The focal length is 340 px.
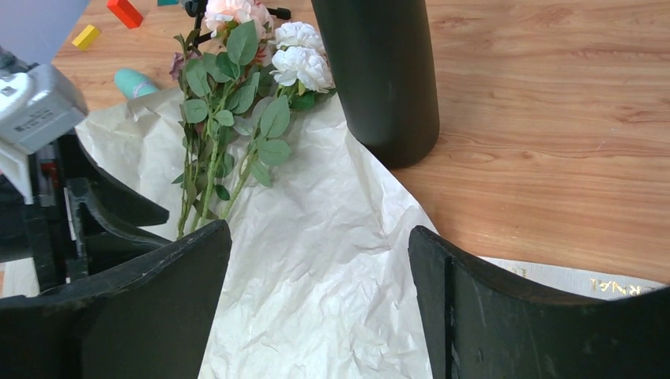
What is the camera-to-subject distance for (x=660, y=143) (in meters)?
0.31

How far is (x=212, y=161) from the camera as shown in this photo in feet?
1.32

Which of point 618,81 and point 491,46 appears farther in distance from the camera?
point 491,46

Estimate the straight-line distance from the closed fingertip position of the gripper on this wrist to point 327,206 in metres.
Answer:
0.23

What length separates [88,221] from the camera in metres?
0.22

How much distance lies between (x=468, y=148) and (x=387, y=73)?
0.16m

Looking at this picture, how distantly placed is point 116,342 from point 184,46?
0.48 metres

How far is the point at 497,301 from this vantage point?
2.63 inches

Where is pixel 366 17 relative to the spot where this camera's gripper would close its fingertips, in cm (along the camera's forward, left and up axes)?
(6.8, -2.9, 12.7)

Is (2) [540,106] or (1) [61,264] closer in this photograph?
(1) [61,264]

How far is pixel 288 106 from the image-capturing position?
0.40 m

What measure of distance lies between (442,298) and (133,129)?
478 millimetres

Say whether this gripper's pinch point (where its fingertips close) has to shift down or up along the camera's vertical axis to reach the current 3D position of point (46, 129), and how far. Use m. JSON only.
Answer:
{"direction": "up", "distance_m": 0.051}

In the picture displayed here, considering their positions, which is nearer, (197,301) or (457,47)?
(197,301)

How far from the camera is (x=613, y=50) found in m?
0.36

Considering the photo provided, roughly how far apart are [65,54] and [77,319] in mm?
817

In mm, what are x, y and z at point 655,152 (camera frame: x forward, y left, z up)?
(312, -301, 32)

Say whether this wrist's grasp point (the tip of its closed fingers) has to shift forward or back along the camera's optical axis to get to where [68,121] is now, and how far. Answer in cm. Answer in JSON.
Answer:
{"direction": "forward", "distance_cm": 4.6}

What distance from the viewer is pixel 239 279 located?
370 mm

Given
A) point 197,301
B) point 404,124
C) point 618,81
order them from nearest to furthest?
point 197,301
point 404,124
point 618,81

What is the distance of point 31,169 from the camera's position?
202mm

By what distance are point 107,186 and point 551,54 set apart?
1.544ft

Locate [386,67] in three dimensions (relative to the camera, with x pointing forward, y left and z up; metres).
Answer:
(0.251, -0.041, 0.089)

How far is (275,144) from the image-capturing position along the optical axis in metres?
0.39

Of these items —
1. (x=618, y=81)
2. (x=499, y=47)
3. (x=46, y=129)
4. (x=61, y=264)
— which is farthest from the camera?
(x=499, y=47)

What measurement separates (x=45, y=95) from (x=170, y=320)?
0.16 metres

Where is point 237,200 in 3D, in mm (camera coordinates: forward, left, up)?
(406, 113, -16)
